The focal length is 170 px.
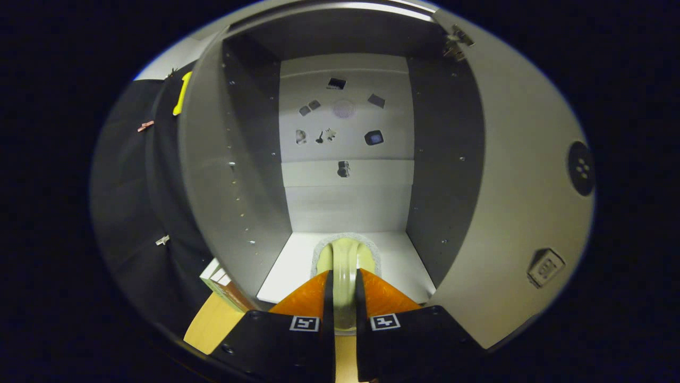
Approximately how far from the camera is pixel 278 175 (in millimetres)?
416

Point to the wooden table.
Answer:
[212,322]

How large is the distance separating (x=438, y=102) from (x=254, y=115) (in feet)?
1.16

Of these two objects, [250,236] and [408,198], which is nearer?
[250,236]

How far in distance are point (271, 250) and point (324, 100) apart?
0.43 meters

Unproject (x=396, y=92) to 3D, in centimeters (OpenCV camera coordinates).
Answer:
(13.3, -30.9, 35.0)

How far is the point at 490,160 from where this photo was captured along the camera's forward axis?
14.5 cm

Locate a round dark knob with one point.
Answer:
(580, 168)

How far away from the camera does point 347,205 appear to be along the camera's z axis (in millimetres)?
468

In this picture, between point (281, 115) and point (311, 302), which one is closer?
point (311, 302)

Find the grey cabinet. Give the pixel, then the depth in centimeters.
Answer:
[238, 175], 25.0 centimeters

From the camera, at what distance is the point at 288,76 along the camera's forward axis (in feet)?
1.11

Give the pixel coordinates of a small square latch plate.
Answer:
(545,267)

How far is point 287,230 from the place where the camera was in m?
0.46

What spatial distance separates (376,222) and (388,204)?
7.0 cm

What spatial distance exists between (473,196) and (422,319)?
200 millimetres

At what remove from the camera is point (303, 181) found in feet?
1.46

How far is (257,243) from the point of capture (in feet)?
0.98

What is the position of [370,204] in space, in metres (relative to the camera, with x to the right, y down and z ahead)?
(0.070, 0.019, 0.463)

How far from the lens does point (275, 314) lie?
0.07 meters

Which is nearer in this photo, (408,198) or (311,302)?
(311,302)
